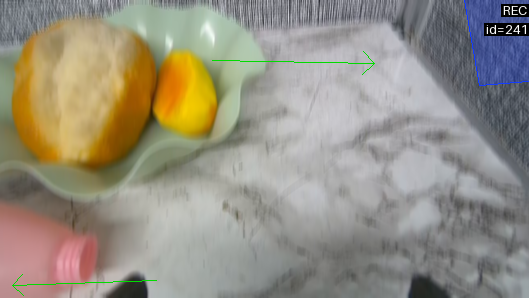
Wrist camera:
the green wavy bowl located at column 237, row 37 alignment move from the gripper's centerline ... Left 4 cm and up 5 cm.
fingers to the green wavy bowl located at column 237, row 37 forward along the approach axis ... 21 cm.
